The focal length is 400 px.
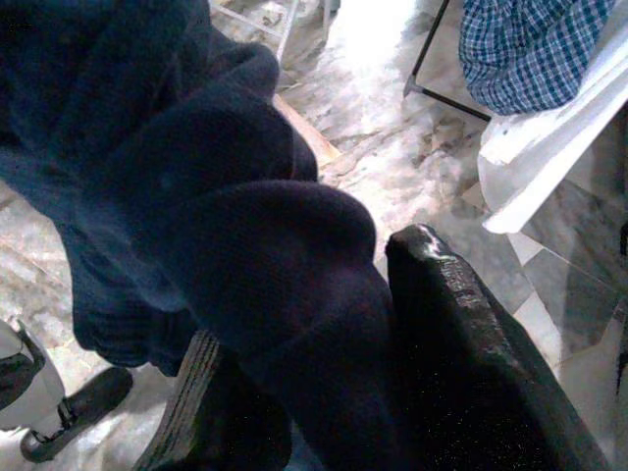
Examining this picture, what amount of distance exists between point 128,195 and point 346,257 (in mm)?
40

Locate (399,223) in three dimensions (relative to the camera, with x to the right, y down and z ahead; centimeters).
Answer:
(20.7, -2.0, 96.8)

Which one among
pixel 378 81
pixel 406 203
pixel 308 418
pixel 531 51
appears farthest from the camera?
pixel 378 81

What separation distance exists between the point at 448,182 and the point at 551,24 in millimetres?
504

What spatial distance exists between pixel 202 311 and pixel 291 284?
0.048 ft

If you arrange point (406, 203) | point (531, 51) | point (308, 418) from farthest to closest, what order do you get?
1. point (406, 203)
2. point (531, 51)
3. point (308, 418)

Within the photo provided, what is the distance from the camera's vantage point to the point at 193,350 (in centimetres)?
6.5

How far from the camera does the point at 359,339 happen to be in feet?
0.207

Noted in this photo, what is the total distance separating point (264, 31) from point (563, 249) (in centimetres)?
110.3

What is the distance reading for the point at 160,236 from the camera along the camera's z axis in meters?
0.064

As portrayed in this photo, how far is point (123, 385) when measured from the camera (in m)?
0.698

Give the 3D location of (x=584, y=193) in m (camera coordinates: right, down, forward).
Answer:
(0.759, -0.107, 1.110)

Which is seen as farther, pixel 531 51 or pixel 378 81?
pixel 378 81

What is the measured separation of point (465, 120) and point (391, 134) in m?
0.267

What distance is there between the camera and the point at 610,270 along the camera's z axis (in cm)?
98.4

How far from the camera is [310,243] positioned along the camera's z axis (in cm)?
6.7

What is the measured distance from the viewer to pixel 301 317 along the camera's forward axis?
60mm

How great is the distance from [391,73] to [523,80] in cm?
68.2

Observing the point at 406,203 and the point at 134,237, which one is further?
the point at 406,203

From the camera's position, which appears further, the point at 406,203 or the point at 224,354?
the point at 406,203

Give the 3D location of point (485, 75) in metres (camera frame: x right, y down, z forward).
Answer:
(0.318, -0.293, 0.735)

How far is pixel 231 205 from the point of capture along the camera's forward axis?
0.201 feet

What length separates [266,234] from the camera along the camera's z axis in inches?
2.45
